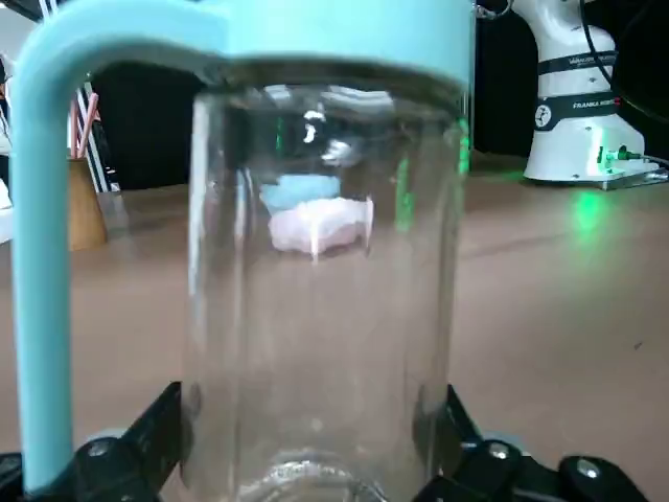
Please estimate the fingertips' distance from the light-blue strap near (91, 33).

The gap is 128 mm.

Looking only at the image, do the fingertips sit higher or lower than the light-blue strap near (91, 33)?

In the image, the fingertips appear lower than the light-blue strap near (91, 33).

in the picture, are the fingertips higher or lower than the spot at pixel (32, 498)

The fingertips are higher in the picture.

